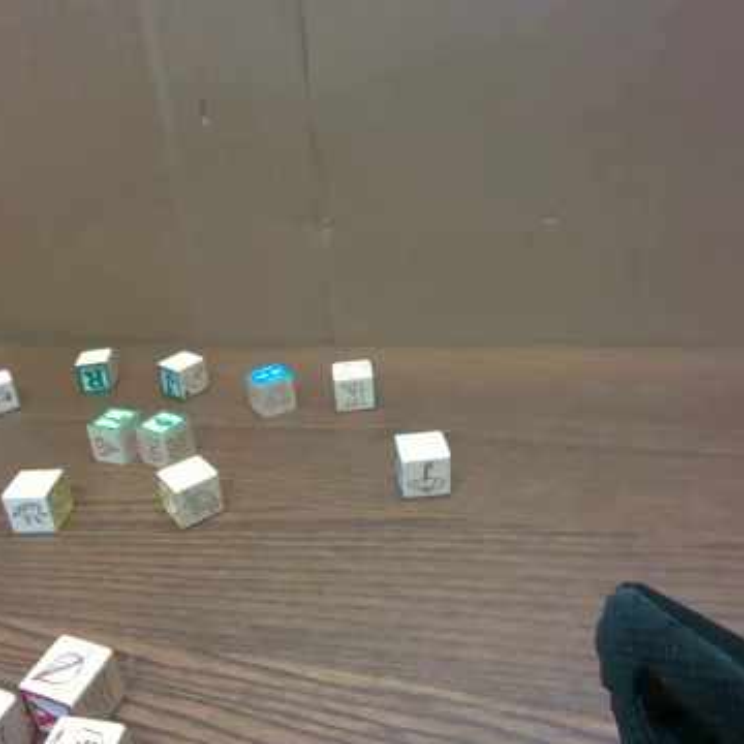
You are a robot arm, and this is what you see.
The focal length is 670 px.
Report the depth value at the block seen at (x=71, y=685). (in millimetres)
Somewhere near 286 millimetres.
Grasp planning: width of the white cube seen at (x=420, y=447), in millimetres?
About 32 millimetres across.
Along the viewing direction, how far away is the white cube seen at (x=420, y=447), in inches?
About 16.6 inches from the camera.
